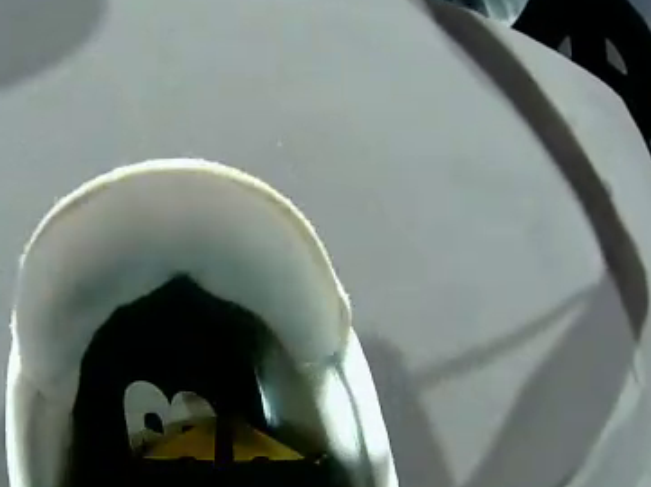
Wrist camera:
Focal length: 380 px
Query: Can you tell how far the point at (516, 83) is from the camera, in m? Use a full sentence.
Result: The point at (516, 83) appears at a camera distance of 0.330 m.
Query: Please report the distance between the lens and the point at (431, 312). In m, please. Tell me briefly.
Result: The point at (431, 312) sits 0.191 m from the camera.
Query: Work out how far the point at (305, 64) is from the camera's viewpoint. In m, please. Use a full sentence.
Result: The photo places the point at (305, 64) at a depth of 0.221 m.
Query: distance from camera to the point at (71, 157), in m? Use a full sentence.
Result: The distance from the camera to the point at (71, 157) comes out to 0.147 m.
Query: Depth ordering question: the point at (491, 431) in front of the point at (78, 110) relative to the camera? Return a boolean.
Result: false
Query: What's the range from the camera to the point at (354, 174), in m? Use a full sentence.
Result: Along the camera's viewing axis, the point at (354, 174) is 0.201 m out.
